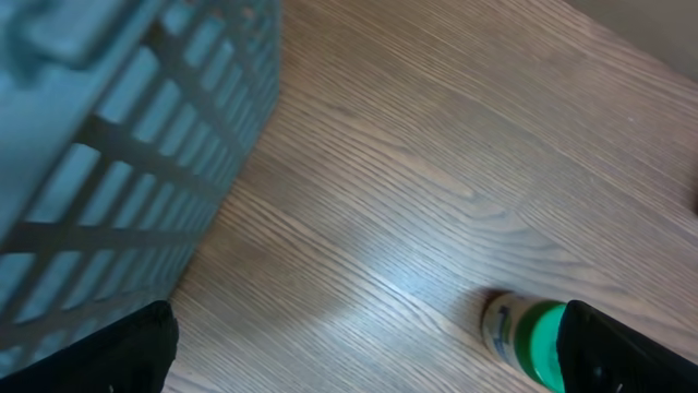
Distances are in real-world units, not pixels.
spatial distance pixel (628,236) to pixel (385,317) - 26.9 cm
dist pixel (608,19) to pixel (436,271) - 35.4 cm
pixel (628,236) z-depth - 36.5 cm
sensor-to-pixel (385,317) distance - 33.4 cm
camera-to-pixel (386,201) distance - 35.2 cm
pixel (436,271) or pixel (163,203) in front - pixel (163,203)
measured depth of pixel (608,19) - 40.3 cm
